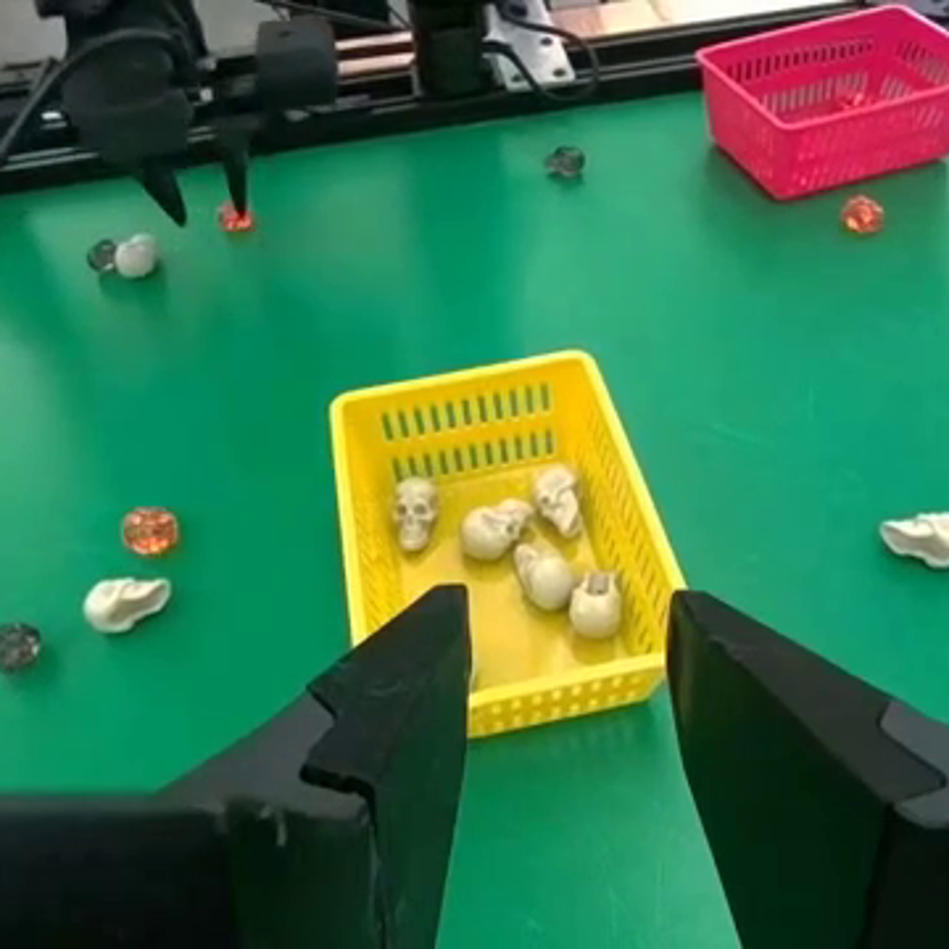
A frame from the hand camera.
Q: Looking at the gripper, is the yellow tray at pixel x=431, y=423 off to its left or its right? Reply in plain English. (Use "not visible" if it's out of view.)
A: I'd say left.
